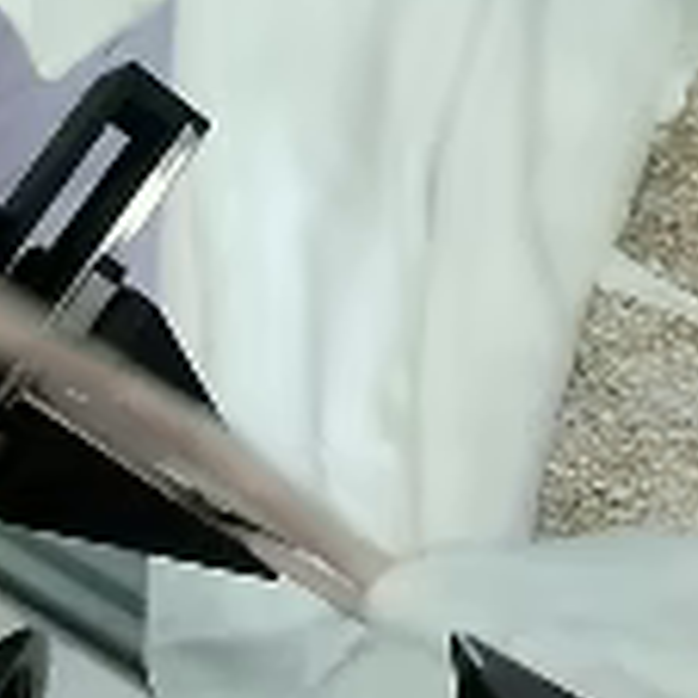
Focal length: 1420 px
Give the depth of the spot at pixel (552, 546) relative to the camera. 45.8 cm
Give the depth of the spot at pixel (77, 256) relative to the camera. 33.0 cm
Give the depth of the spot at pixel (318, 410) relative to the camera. 50.3 cm
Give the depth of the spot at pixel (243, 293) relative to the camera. 52.2 cm
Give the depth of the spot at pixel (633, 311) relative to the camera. 45.4 cm
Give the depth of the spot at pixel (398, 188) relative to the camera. 49.6 cm
